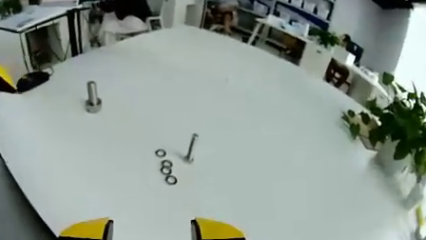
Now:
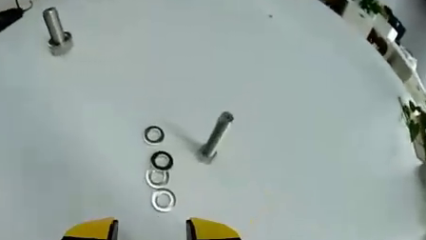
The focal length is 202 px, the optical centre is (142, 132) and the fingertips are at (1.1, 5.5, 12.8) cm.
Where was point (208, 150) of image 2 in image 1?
[189, 155]
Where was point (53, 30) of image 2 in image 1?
[92, 96]
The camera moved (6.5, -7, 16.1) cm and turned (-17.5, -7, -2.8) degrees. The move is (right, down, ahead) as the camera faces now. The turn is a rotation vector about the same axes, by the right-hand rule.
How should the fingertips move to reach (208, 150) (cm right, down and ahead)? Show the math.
Match in image 1: (189, 155)
Lens distortion: small
With the camera's turn undone = (189, 155) rotated by (17.5, 7, 2.8) degrees = (217, 95)
Parallax in y = 95 - 150 = -55 px
Pixels from centre = 95 - 132 = -37 px
Depth = (focal length · move down - pixels from centre · move ahead) / parallax = (202 · (-7) - (-37) · 16.1) / (-55) = (-1414 - (-595.7)) / (-55) = -818.3 / (-55) = 14.9 cm
Right of the camera ≈ 5.1 cm
Down from the camera ≈ 1.3 cm
From the fingertips = (right, down, depth) - fingertips = (5.1, 1.3, 14.9) - (1.1, 5.5, 12.8) = (4.0, -4.2, 2.1) cm
Between the fingers? no
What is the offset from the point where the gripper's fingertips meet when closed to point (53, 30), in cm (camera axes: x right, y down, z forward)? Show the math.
Match in image 1: (92, 96)
Lens distortion: too large to triangulate
Estimated depth ≈ 21.8 cm
Right of the camera ≈ -11.5 cm
Down from the camera ≈ -13.3 cm
From the fingertips = (right, down, depth) - fingertips = (-11.5, -13.3, 21.8) - (1.1, 5.5, 12.8) = (-12.6, -18.8, 9.0) cm
Between the fingers? no
